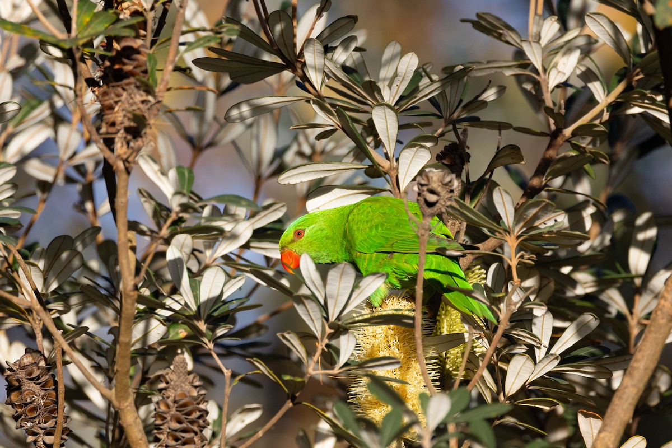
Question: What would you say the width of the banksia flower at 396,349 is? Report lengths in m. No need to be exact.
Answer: 0.06 m

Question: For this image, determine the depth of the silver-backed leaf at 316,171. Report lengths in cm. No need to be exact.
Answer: 63 cm

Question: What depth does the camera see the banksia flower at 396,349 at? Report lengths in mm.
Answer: 620 mm

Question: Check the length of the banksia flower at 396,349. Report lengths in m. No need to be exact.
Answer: 0.10 m

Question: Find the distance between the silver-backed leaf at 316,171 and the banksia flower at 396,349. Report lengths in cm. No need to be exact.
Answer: 16 cm

